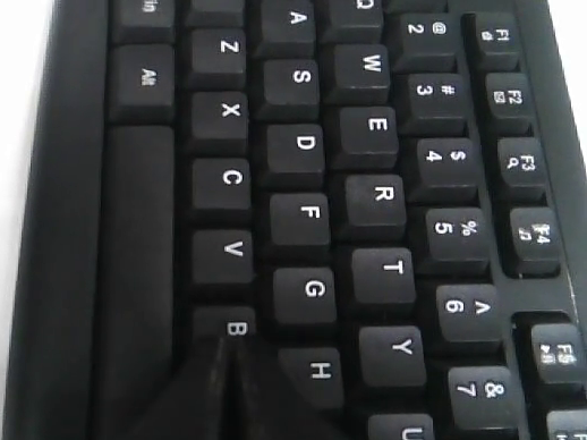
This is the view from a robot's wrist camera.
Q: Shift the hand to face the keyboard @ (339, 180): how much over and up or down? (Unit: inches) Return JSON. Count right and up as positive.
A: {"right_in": 1.1, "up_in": 1.6}
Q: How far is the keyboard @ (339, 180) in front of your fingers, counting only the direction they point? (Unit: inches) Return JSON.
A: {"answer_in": 1.4}
